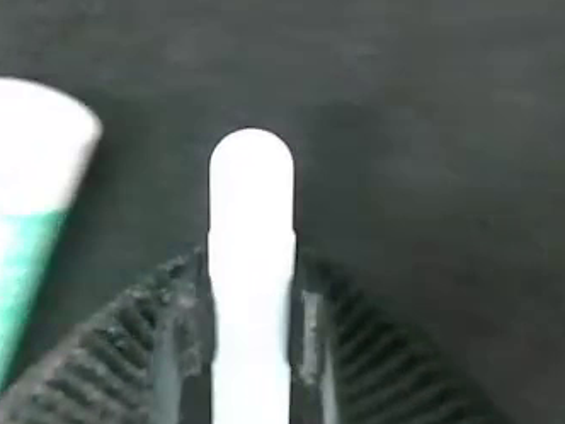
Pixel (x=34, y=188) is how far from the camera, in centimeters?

~12.2 centimeters.

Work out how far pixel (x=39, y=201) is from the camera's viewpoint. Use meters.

~0.124 meters.

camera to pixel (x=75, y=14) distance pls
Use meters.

~0.121 meters.

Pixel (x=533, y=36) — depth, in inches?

~4.7 inches.

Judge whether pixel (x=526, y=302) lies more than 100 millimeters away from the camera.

Yes.

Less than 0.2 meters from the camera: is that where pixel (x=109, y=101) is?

Yes.

